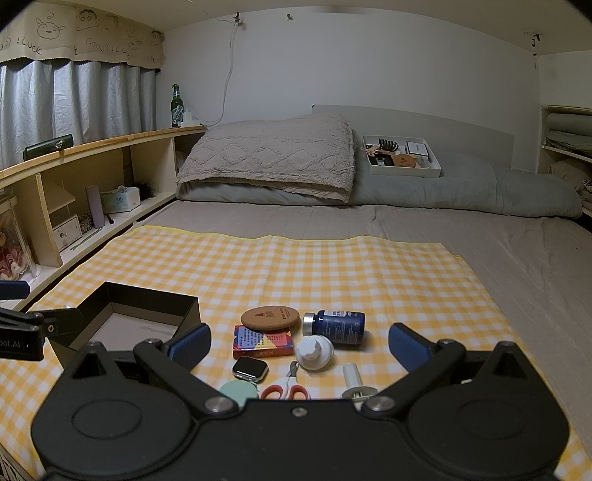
camera to the spot at pixel (x=187, y=124) distance pls
Use a full sentence.
In this image, the depth of the spot at pixel (x=187, y=124) is roughly 119.2 cm.
What's the distance to the spot at pixel (x=424, y=135) from the camera position? Use a full sentence.
The spot at pixel (x=424, y=135) has a depth from the camera of 120.0 cm.
How far away does the spot at pixel (x=519, y=228) sit from the point where this was shot? Use a full sentence.
The spot at pixel (x=519, y=228) sits 85.1 cm from the camera.
Depth-wise, the spot at pixel (x=112, y=237) or the spot at pixel (x=406, y=296): which comes first? Use a full sentence.
Weighing the spot at pixel (x=112, y=237) against the spot at pixel (x=406, y=296) for camera distance, the nearer is the spot at pixel (x=406, y=296).
